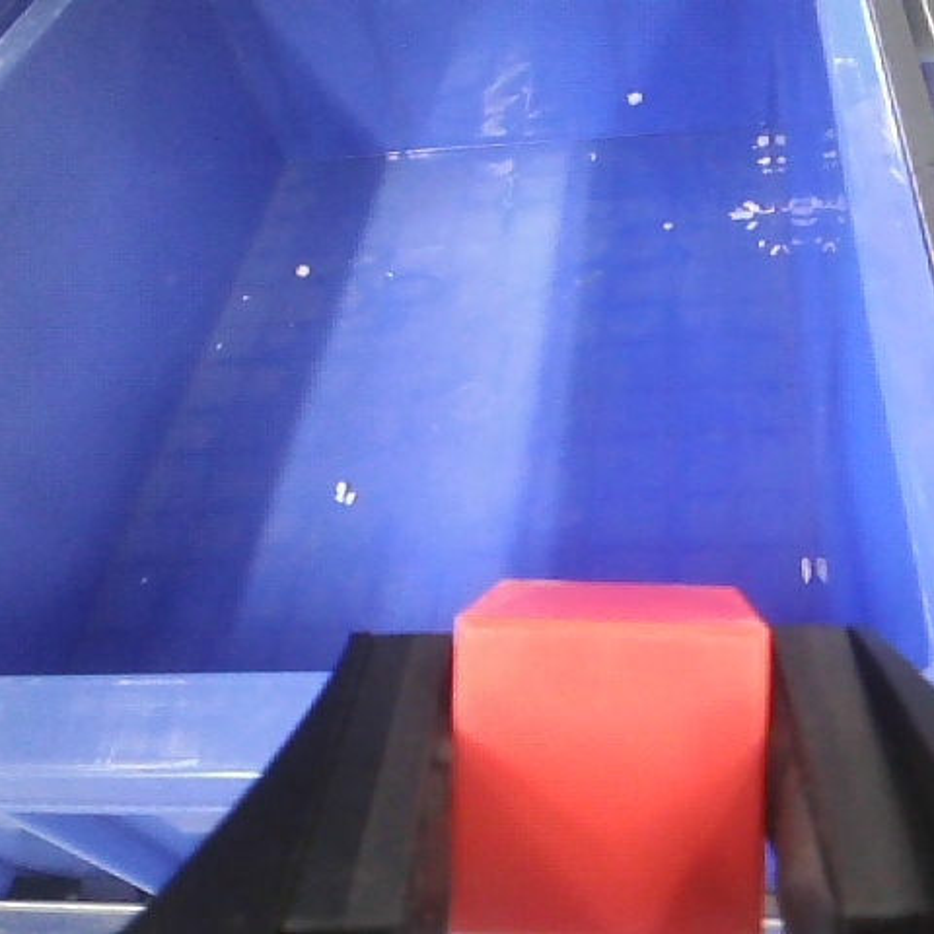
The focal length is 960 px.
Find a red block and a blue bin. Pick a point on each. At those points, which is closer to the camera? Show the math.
Red block: at (610, 701), depth ~ 9.8 cm
Blue bin: at (394, 306), depth ~ 52.1 cm
Depths: 9.8 < 52.1
Closer: red block
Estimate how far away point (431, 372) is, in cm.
48.6
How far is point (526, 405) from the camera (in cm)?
46.4
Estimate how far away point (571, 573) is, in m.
0.40
